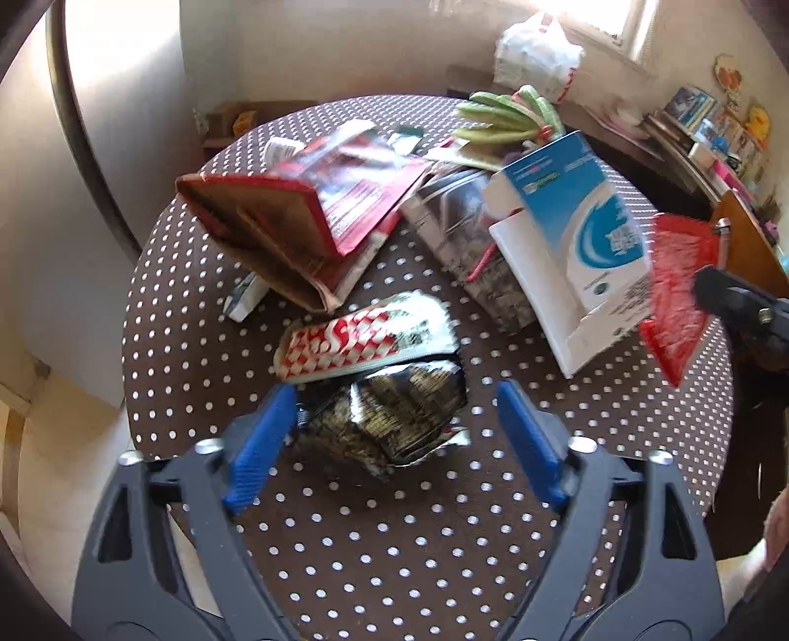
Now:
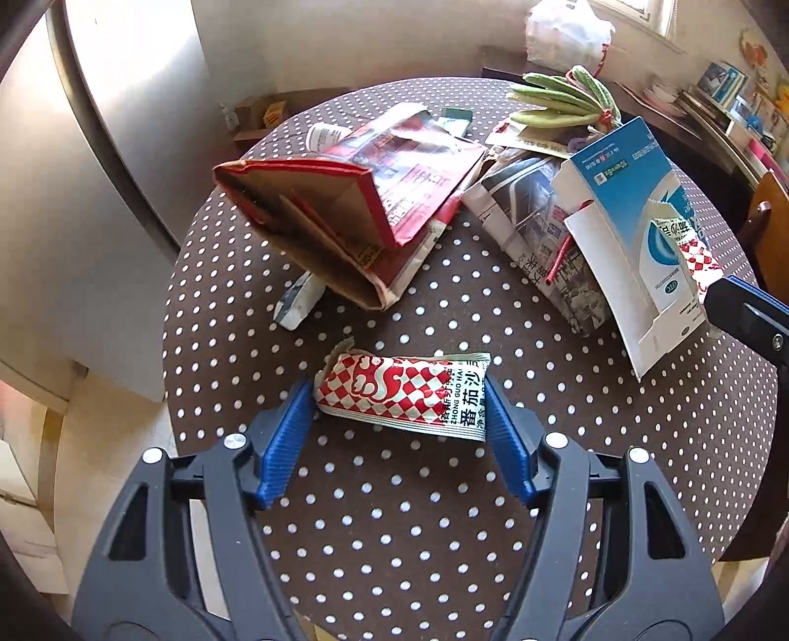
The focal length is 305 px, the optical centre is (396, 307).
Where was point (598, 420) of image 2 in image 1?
hidden
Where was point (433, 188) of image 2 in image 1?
[376, 202]
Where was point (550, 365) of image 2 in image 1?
[475, 361]
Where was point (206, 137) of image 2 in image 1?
[177, 142]
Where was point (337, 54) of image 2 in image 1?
[310, 67]
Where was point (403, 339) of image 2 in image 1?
hidden
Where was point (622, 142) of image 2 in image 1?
[556, 155]
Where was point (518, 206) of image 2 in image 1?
[447, 214]
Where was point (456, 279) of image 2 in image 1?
[391, 283]
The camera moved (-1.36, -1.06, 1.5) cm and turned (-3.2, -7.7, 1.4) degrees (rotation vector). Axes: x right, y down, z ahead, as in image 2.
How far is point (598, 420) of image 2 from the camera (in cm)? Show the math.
Match in image 1: hidden, so can't triangulate
Estimated depth ≈ 12.1 cm
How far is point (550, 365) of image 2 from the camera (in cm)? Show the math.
Match in image 1: (475, 361)
Lens distortion: too large to triangulate
Estimated depth ≈ 13.8 cm
